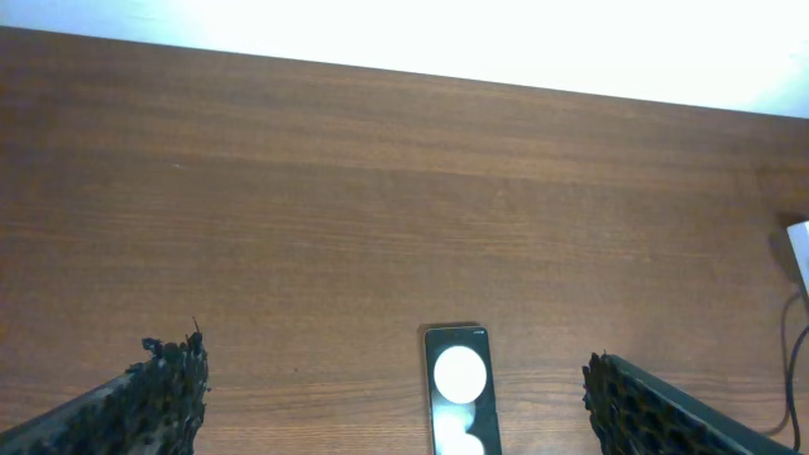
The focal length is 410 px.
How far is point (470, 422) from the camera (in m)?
0.42
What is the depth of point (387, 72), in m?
0.55
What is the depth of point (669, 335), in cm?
49.5
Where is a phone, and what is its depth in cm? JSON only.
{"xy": [464, 424], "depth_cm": 41.5}
